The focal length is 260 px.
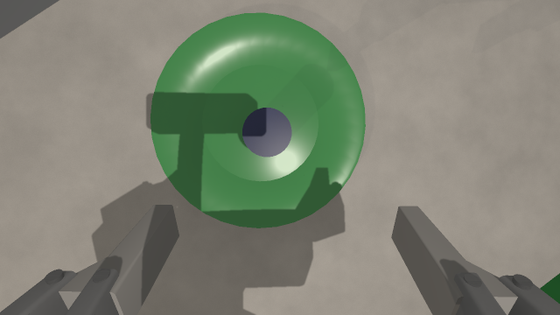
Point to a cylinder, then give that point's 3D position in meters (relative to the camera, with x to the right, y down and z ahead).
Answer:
[267, 132], at (-0.010, -0.019, 0.197)

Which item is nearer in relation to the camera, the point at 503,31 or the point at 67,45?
the point at 67,45

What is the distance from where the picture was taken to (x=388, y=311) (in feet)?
0.896

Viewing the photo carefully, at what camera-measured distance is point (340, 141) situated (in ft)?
0.818

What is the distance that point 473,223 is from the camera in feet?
0.907

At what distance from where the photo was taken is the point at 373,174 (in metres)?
0.266

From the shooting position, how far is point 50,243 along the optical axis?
0.244 metres

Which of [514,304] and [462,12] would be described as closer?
[514,304]

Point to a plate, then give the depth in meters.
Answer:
[239, 85], 0.247 meters

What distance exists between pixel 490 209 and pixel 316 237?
192mm

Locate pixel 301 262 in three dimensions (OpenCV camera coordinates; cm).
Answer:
(2.2, 10.7, 26.4)

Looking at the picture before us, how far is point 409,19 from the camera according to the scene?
262 millimetres

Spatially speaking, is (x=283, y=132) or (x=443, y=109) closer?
(x=283, y=132)

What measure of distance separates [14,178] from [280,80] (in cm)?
26.5

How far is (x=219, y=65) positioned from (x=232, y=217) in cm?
14.3

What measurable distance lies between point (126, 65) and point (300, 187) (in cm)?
20.2

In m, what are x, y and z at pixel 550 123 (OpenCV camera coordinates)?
(0.293, -0.036, 0.278)

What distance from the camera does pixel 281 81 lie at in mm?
250

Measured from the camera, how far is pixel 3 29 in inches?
42.35
